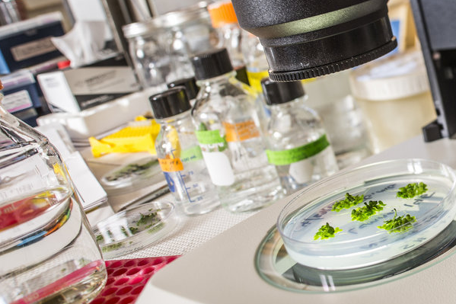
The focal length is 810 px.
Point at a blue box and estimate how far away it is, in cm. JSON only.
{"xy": [20, 43], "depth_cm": 84.6}
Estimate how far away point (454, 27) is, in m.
0.495
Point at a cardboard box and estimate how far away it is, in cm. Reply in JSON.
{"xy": [87, 84], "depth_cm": 79.1}
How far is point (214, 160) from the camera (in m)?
0.549
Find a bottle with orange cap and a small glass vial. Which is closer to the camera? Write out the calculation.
Bottle with orange cap: at (231, 36), depth ≈ 73.3 cm
Small glass vial: at (232, 137), depth ≈ 55.5 cm
Depths: 55.5 < 73.3
Closer: small glass vial
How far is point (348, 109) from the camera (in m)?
0.638
